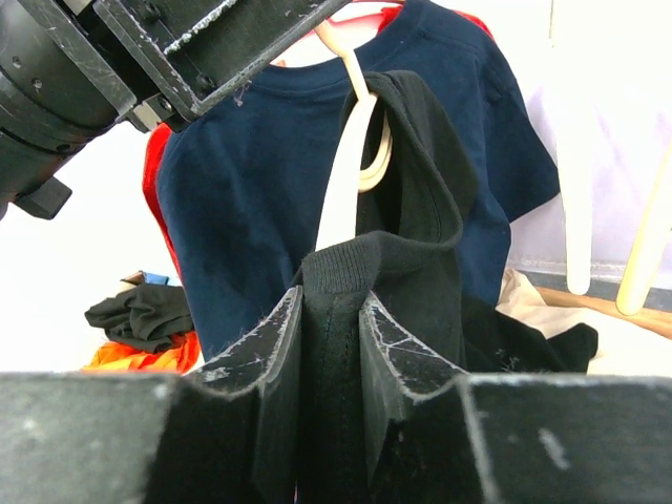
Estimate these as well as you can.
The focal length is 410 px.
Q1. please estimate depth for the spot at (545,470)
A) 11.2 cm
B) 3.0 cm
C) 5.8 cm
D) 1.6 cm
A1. B

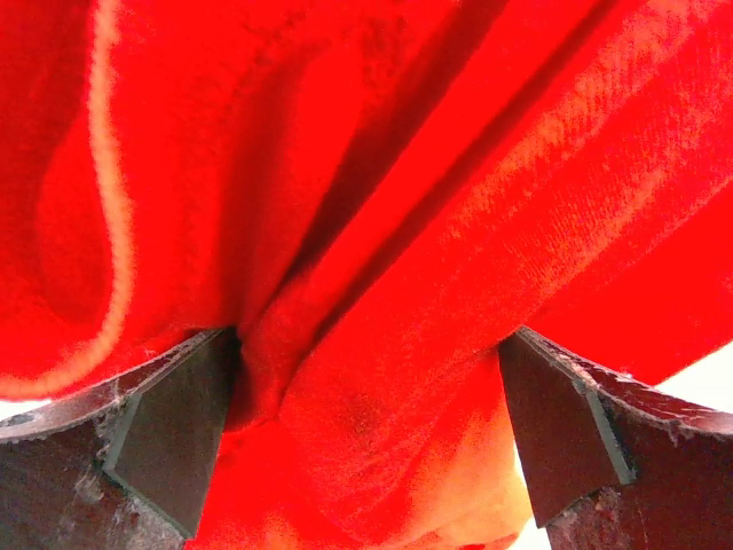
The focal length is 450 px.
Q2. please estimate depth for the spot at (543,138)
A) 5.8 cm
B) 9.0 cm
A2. B

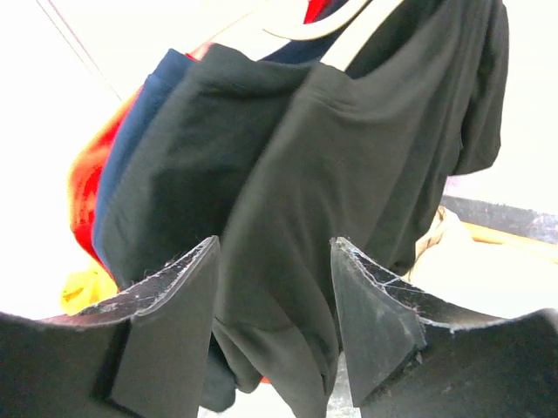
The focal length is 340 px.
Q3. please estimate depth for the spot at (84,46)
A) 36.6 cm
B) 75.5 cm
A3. B

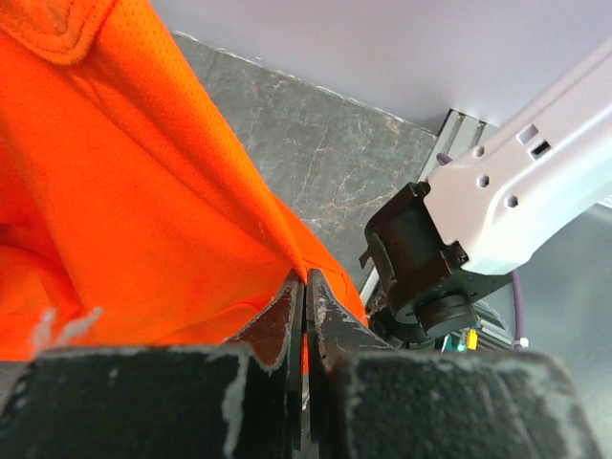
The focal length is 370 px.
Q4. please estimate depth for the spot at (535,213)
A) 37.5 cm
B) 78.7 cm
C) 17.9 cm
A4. C

